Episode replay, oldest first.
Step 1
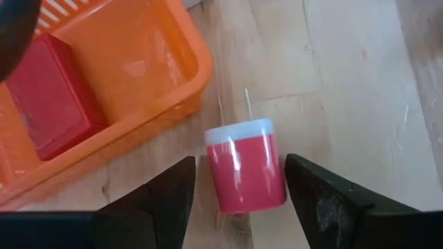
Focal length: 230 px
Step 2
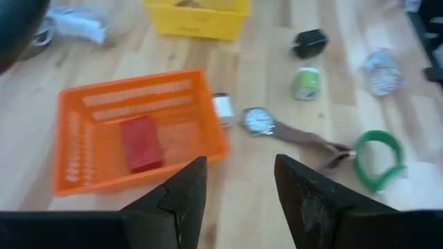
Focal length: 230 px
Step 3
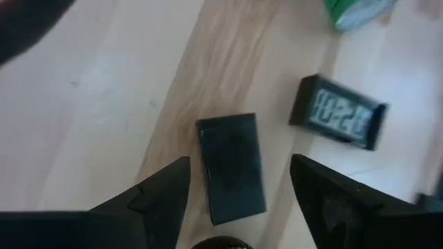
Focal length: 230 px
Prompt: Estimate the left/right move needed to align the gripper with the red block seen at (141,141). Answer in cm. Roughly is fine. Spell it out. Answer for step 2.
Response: ten centimetres left

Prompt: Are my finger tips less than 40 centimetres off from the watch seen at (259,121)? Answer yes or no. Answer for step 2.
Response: yes

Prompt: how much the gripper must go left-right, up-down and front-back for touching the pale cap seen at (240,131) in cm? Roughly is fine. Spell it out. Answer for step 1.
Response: zero centimetres left / two centimetres up / one centimetre back

